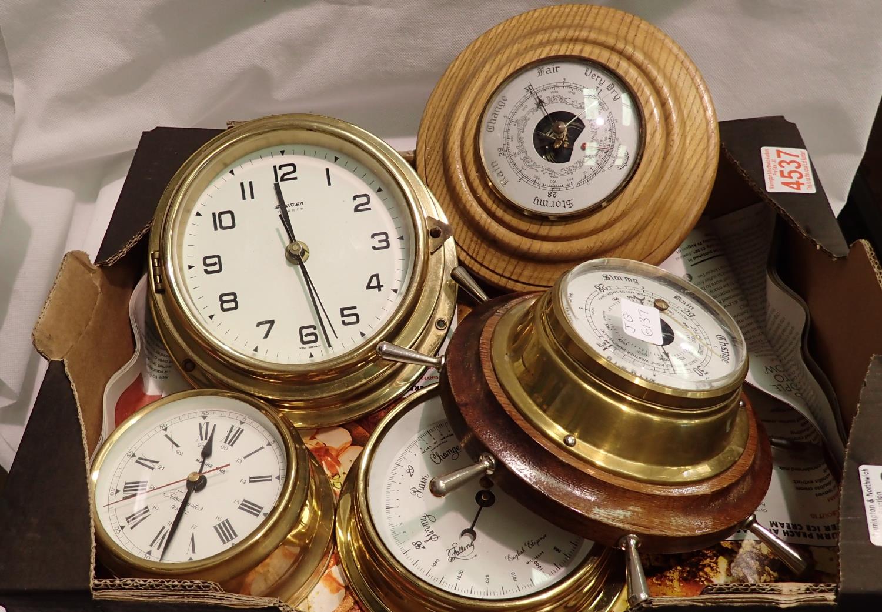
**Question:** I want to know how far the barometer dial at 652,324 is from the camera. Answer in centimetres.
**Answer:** 52.9

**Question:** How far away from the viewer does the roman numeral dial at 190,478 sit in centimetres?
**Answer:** 54.7

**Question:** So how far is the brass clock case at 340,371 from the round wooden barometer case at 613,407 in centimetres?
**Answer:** 16.6

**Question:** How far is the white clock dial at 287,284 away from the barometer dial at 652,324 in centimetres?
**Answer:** 21.1

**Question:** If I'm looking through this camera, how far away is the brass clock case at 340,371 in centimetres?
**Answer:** 60.4

